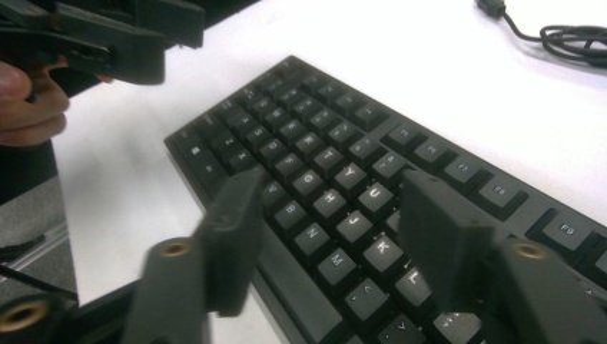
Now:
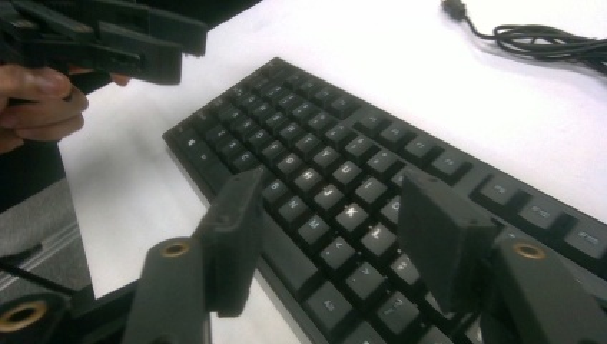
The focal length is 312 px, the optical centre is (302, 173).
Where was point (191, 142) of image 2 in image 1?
[195, 150]
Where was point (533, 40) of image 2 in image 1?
[588, 44]
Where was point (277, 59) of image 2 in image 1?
[292, 58]
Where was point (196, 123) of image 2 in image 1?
[201, 129]
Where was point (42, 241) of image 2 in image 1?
[45, 232]
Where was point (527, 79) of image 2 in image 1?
[582, 89]
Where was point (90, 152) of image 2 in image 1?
[86, 155]
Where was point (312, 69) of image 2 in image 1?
[331, 70]
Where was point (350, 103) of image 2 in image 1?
[376, 113]
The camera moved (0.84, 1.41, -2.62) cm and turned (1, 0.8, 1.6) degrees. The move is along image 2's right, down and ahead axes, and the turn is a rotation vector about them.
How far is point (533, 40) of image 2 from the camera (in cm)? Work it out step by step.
Same point in image 1: (588, 44)
Lens distortion: small
Without the rotation = (588, 44) rotated by (-1, -0.8, -1.6) degrees = (575, 44)
Shift in x = 575 − 533 = 42 px
Pixels from centre = 575 − 302 = 273 px
Depth = (focal length × move right − pixels from centre × move ahead) ÷ shift = (312 × 0.84 − 273 × (-2.62)) ÷ 42 = (262.08 − (-715.26)) ÷ 42 = 977.34 ÷ 42 = 23.3 cm
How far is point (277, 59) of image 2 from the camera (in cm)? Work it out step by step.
Same point in image 1: (292, 58)
Lens distortion: small
Without the rotation = (292, 58) rotated by (-1, -0.8, -1.6) degrees = (285, 64)
Shift in x = 285 − 277 = 8 px, too small to triangulate
Depth by eye ≈ 28.7 cm
